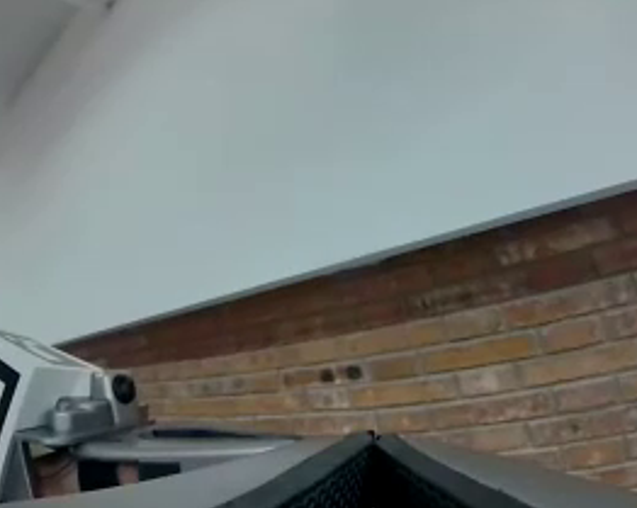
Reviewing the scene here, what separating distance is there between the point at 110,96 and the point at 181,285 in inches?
32.53

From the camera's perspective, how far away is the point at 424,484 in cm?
8.1

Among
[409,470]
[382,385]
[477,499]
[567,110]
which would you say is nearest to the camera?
[477,499]

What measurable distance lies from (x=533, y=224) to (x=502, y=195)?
14.9cm

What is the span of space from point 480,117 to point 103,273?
1161mm

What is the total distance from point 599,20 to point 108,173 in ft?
4.477

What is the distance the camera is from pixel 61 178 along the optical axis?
1.397 metres

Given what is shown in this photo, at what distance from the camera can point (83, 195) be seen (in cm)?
125.5

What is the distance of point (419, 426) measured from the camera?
0.703 m

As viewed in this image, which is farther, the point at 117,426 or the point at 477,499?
the point at 117,426

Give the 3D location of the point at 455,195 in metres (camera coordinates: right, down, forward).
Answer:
(0.220, -0.095, 0.562)

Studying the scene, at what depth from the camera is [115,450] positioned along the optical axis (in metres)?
0.153

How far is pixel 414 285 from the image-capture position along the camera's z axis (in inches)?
28.74

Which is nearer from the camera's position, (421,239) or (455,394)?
(421,239)

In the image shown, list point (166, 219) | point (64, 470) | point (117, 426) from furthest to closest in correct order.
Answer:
point (166, 219), point (117, 426), point (64, 470)

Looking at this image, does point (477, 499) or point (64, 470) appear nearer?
point (477, 499)

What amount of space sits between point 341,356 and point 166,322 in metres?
0.639

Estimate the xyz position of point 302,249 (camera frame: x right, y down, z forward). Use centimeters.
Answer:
(-3.1, -0.9, 71.5)

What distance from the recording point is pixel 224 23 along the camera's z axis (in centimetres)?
90.3

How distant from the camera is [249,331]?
3.152ft

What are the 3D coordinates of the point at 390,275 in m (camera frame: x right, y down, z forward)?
(0.150, 0.046, 0.760)

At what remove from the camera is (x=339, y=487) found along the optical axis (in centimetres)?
8.9
